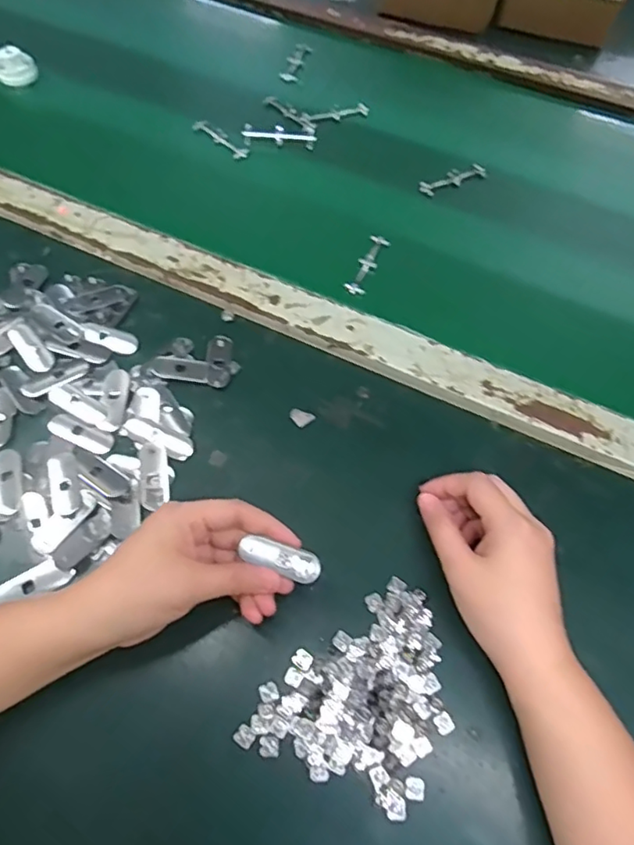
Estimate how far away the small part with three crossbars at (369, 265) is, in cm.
51.6
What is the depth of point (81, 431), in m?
0.419
